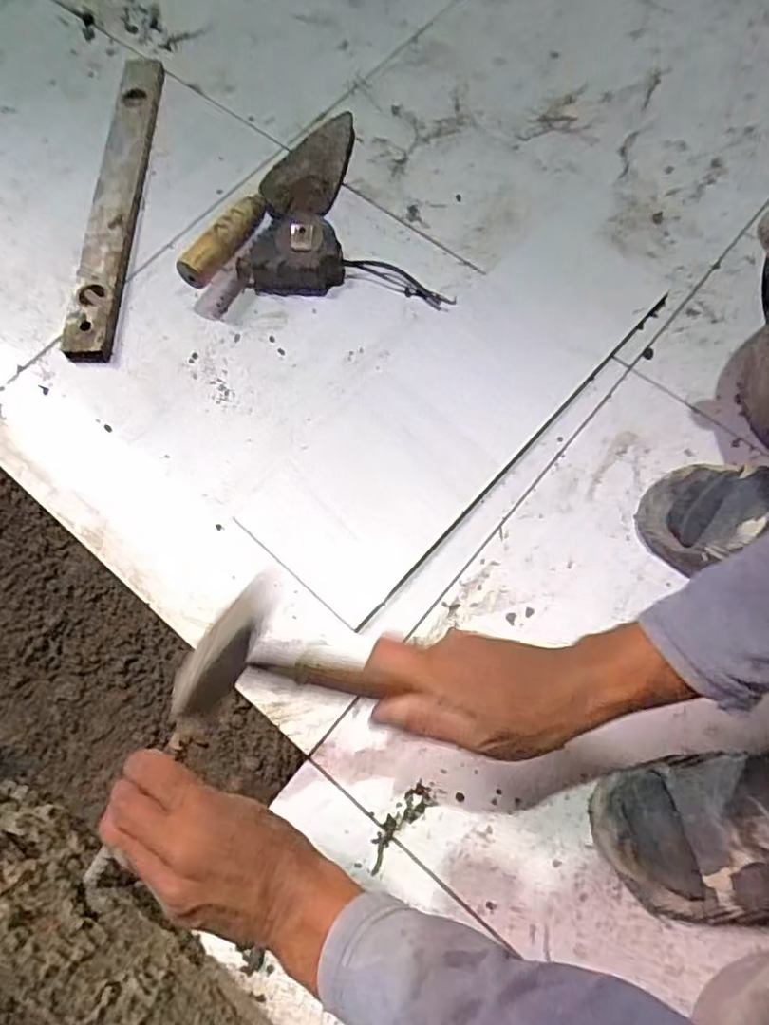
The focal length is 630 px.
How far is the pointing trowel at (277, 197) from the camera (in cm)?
71.6
